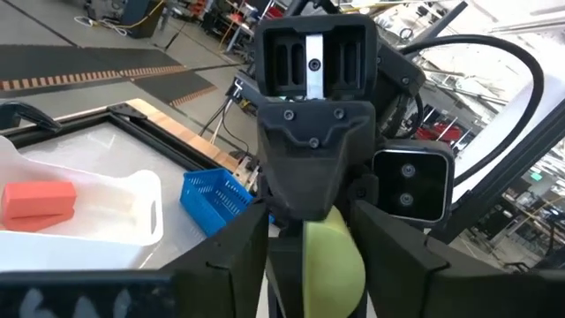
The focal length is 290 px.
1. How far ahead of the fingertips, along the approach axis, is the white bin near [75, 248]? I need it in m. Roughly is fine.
approximately 0.14 meters
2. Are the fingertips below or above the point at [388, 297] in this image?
above
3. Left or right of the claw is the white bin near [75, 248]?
left
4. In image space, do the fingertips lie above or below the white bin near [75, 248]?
above
